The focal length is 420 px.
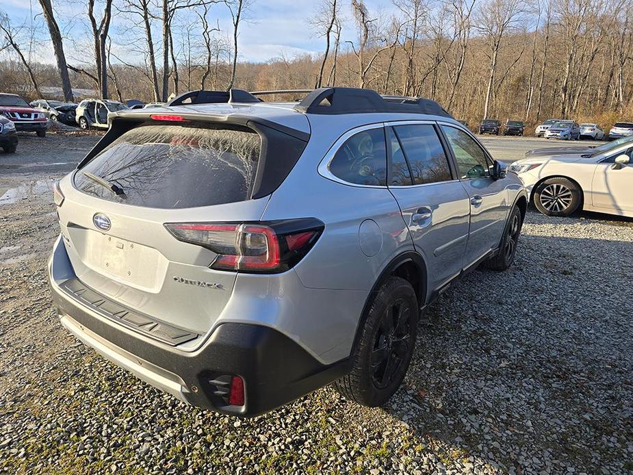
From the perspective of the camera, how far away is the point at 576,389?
112 inches

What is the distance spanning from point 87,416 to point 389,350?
1.78 meters

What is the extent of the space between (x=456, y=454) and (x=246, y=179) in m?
1.82

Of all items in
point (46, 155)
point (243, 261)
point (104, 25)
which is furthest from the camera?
point (104, 25)

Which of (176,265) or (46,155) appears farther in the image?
(46,155)

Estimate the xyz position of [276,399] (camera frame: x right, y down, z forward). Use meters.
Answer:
(-0.18, 0.73, 1.90)

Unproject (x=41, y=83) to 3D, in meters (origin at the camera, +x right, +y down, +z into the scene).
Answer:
(-33.36, -18.63, 51.50)

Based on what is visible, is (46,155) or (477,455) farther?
(46,155)

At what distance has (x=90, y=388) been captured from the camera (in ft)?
8.70

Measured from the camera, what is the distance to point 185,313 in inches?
75.2

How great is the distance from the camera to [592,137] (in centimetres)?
3719

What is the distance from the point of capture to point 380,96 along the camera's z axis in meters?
2.98

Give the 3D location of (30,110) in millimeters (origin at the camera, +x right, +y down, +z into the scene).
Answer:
(-12039, -5343, 17875)

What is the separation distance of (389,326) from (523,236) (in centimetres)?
482

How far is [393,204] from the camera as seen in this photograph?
2475 millimetres

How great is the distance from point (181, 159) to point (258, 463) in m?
1.60

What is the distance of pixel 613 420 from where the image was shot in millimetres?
2564

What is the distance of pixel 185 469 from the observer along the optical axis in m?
2.12

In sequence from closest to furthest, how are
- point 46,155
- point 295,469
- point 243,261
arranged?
point 243,261 < point 295,469 < point 46,155

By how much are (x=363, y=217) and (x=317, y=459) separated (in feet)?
4.21

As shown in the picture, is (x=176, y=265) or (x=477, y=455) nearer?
(x=176, y=265)

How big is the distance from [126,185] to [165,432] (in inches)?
53.5

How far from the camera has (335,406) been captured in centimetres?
259
